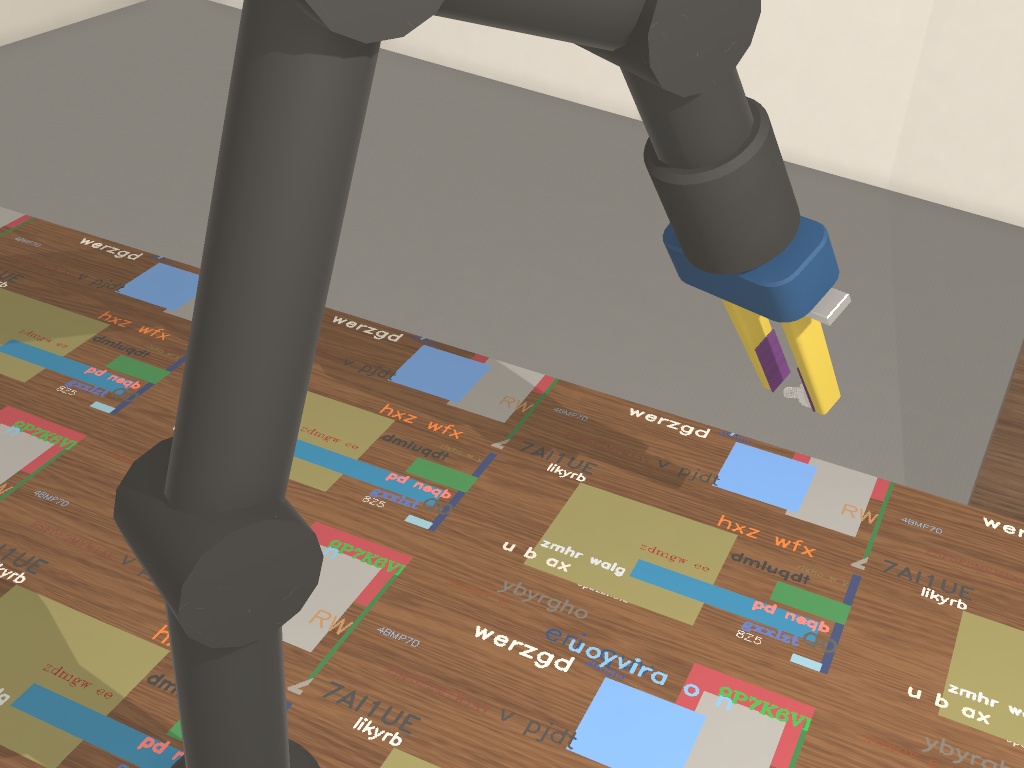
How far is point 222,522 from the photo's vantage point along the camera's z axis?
0.439 meters

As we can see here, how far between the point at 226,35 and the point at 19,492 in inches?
138.25

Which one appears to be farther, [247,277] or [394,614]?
[394,614]

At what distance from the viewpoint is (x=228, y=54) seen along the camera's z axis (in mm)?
3879

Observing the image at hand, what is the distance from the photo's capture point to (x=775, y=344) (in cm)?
65.9

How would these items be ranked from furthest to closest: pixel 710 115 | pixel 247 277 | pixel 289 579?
pixel 710 115 > pixel 289 579 > pixel 247 277

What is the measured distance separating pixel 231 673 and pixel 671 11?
30.0cm

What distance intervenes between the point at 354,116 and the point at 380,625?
37.2 cm

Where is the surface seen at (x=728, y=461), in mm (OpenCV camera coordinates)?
(145, 52, 840)

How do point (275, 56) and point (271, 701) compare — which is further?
point (271, 701)

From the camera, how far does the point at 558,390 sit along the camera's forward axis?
2.945 ft

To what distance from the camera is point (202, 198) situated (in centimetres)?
305.4

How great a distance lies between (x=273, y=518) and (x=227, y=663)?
0.075 meters

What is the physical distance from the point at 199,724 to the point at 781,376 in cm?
34.8

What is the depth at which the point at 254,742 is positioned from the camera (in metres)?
0.513

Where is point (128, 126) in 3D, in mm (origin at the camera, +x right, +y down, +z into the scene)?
(-1032, -693, 3382)

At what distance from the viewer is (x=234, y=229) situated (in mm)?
401

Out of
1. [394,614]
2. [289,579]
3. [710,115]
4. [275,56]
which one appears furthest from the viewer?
[394,614]

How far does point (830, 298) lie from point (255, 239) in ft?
0.937

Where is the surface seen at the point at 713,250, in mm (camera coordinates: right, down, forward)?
(89, -59, 556)

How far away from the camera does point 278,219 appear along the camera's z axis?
1.303ft

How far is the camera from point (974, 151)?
317.6 centimetres
